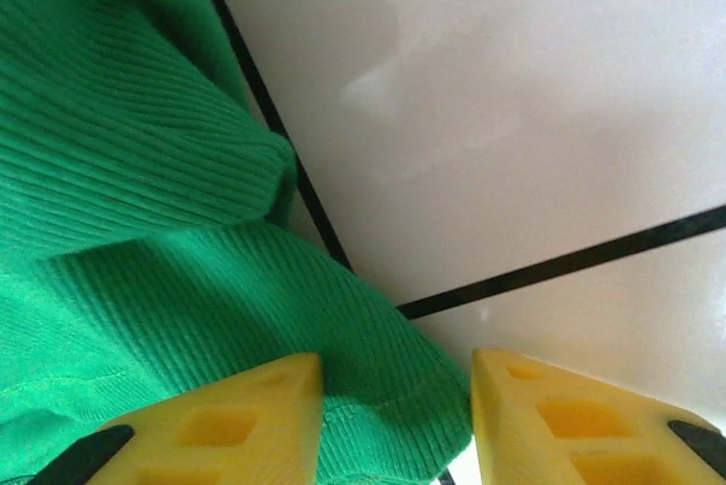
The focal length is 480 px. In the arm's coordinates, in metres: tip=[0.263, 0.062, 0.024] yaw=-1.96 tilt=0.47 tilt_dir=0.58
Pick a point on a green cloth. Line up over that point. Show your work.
Green cloth: pixel (144, 172)
Spot straight below the gripper: (402, 365)
Gap right in the image: about -0.034 m
Gap up in the image: about 0.042 m
Image right, in the arm's axes = (cos(yaw), sin(yaw)) = (cos(-1.96), sin(-1.96)) = (-0.379, -0.925)
Image up, in the arm's axes = (-sin(yaw), cos(yaw)) = (0.925, -0.379)
Move = gap right * image right + gap up * image up = -0.034 * (-0.379, -0.925) + 0.042 * (0.925, -0.379) = (0.052, 0.016) m
New position = tip + move = (0.263, 0.062) + (0.052, 0.016) = (0.315, 0.078) m
Distance to move = sqrt(0.052^2 + 0.016^2) = 0.054 m
Already lined up (within 0.02 m)? 0.054 >= 0.02, so no
